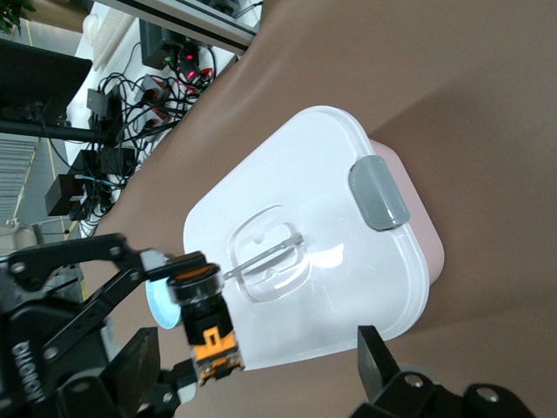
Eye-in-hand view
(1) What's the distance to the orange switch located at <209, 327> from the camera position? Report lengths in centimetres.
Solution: roughly 22 cm
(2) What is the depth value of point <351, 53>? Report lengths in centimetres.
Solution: roughly 48 cm
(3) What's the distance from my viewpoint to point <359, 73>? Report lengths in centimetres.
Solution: roughly 47 cm
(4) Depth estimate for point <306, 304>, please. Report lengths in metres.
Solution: roughly 0.35 m
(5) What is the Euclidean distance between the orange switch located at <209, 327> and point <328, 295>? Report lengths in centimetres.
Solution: roughly 15 cm
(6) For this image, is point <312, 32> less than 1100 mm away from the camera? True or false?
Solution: true
